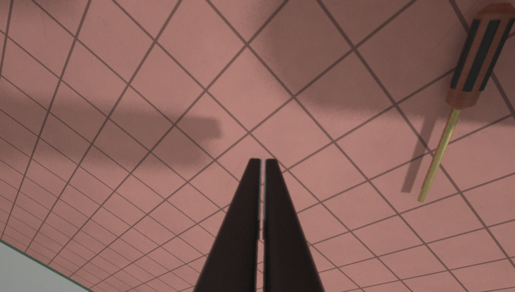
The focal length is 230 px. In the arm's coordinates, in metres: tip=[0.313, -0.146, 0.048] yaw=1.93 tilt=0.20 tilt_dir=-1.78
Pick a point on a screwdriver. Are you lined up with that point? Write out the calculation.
Screwdriver: at (472, 72)
Going straight down, the gripper lands at: (273, 132)
Error right in the image ≈ 0.084 m
Error up in the image ≈ 0.048 m
Image right, in the arm's axes = (cos(yaw), sin(yaw)) = (cos(1.93), sin(1.93)) = (-0.352, 0.936)
Image up, in the arm's axes = (-sin(yaw), cos(yaw)) = (-0.936, -0.352)
Move = error right × image right + error up × image up = 0.084 × (-0.352, 0.936) + 0.048 × (-0.936, -0.352) = (-0.074, 0.062) m
New position = tip + move = (0.313, -0.146) + (-0.074, 0.062) = (0.239, -0.084) m
Distance to move = √((-0.074)² + 0.062²) = 0.097 m
Lined up (within 0.02 m)? 0.097 ≥ 0.02, so no
